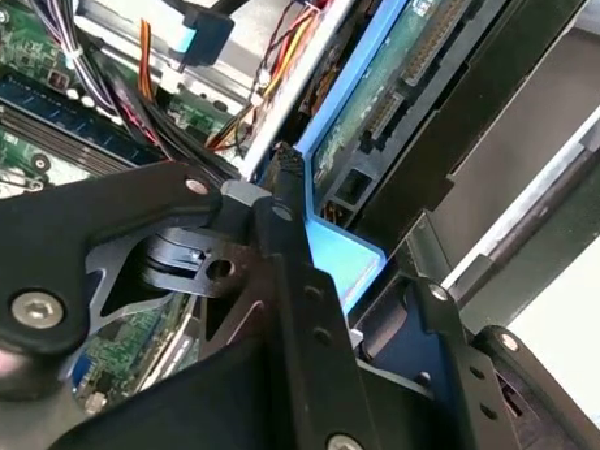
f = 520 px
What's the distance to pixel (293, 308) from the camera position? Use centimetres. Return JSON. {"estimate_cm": 8.2}
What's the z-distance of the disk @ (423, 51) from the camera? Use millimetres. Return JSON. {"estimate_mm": 132}
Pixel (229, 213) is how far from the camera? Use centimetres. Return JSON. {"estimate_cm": 11.4}
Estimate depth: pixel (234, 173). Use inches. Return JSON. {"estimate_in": 9.9}
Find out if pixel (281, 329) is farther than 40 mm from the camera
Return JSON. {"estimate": true}
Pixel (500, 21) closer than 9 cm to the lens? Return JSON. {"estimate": false}
